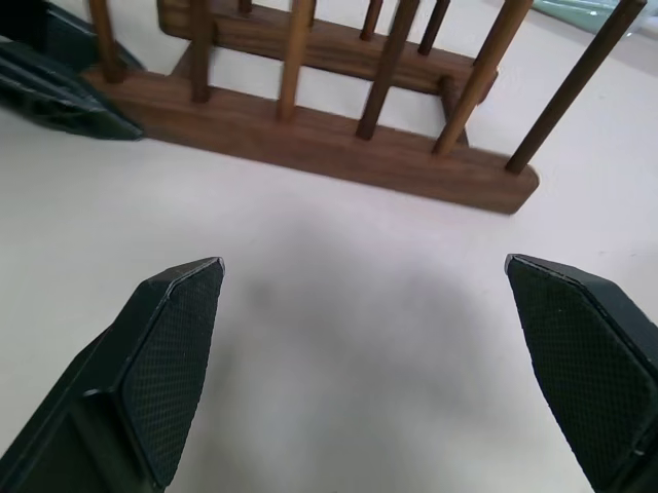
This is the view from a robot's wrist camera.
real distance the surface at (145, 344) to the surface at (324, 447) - 7.4 cm
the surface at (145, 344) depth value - 6.3 cm
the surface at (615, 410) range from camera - 6.4 cm
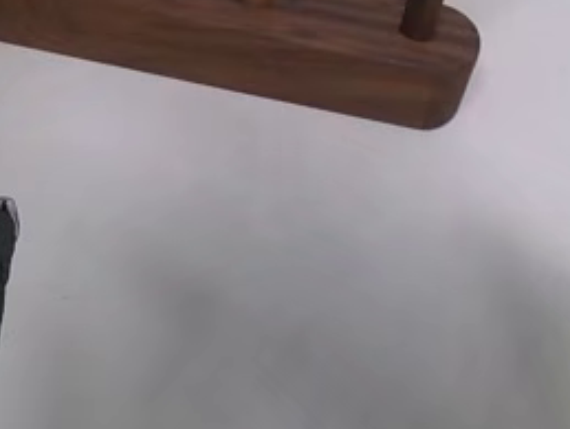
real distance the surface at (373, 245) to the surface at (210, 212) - 3.2 cm
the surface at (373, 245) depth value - 17.1 cm
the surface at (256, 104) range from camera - 19.1 cm
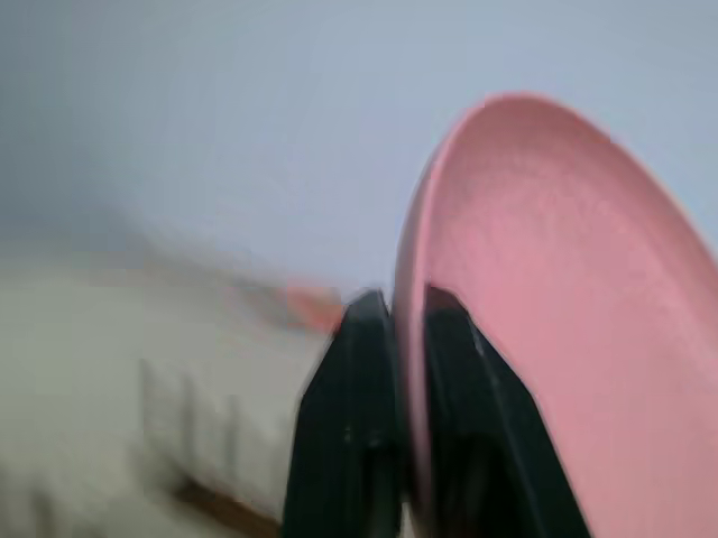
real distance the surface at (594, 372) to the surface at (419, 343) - 11.0 cm
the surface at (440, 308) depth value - 7.5 cm
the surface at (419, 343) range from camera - 7.1 cm
